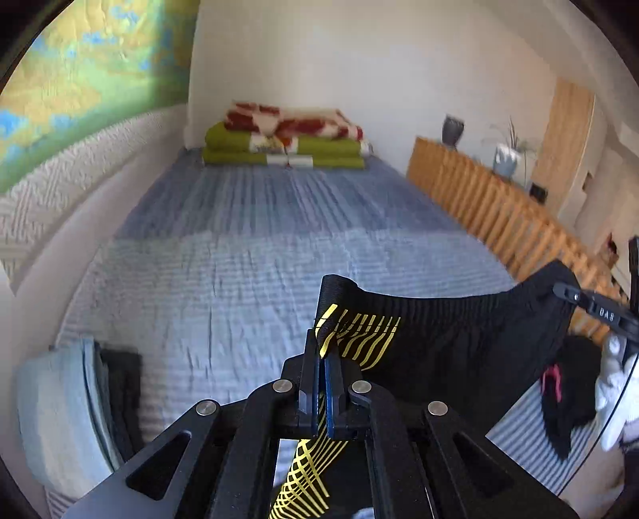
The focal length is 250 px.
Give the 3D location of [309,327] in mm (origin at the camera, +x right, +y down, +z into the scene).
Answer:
(-25, 107, 471)

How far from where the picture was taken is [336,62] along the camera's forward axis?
1.082 m

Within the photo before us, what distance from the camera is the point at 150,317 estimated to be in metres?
0.416

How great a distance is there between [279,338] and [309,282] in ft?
0.532

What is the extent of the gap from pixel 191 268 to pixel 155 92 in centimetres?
82.2

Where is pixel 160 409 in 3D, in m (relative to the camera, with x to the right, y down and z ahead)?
(-0.266, 0.225, 0.294)

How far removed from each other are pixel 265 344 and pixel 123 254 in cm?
50.1

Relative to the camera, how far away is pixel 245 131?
3.161 feet

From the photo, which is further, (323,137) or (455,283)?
(323,137)

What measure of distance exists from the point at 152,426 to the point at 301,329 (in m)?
0.335

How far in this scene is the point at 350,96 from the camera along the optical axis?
1258 millimetres

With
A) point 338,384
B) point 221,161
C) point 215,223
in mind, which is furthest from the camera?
point 221,161

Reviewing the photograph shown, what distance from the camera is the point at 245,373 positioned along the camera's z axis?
38.0 centimetres

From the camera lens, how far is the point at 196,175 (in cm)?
95.8

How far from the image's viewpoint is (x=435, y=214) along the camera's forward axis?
37.98 inches

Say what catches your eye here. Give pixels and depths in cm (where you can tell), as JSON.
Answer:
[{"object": "striped bed", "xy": [248, 256], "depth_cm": 59.6}, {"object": "black pants", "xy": [451, 343]}]

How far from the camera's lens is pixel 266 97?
116.7cm

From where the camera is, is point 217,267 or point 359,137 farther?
point 359,137
